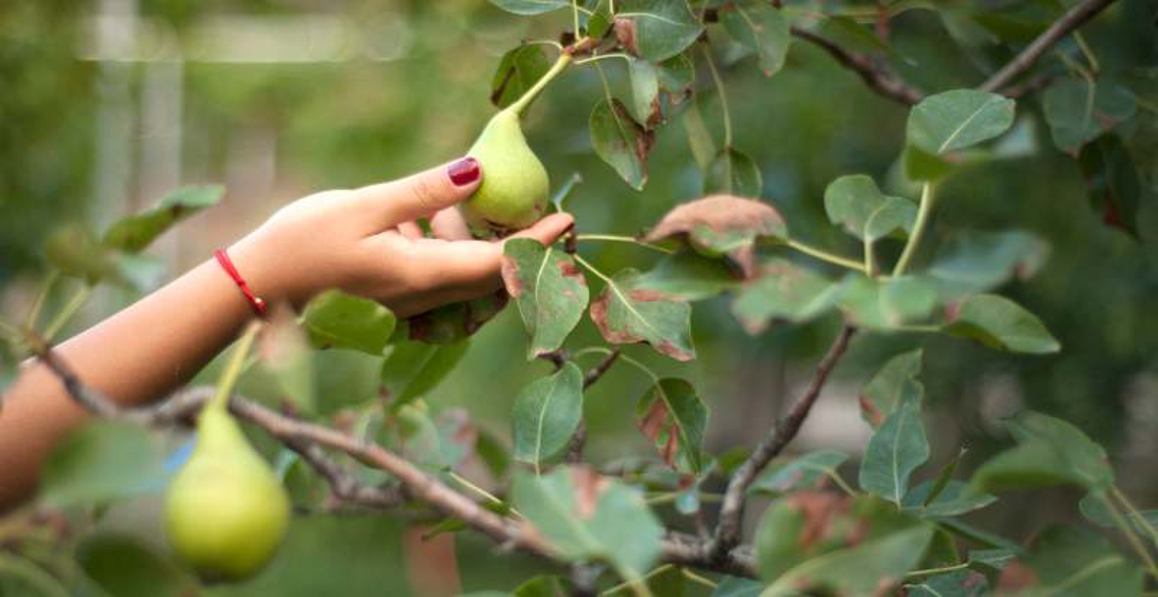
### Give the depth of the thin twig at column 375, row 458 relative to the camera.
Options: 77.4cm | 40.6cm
77.4cm

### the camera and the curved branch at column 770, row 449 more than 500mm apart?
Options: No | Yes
Yes

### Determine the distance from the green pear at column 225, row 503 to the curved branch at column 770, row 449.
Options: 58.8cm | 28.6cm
28.6cm

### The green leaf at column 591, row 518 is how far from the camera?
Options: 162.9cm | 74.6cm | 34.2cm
74.6cm

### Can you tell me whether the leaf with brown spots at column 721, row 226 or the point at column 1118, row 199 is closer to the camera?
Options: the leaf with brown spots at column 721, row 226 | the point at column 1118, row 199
the leaf with brown spots at column 721, row 226

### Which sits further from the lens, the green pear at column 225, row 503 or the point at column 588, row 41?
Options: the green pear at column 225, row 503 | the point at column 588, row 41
the point at column 588, row 41

